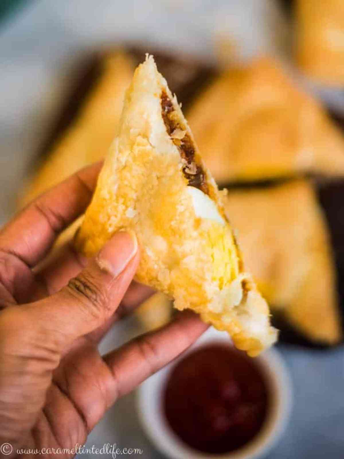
Question: the red dipping sauce broader than 3 in
Reply YES or NO.
Answer: NO

Question: Find the real distance, not the image one, between the red dipping sauce at pixel column 215, row 399 and the golden brown pastry at pixel column 174, row 214. Use inches. Round it.
Answer: ~5 in

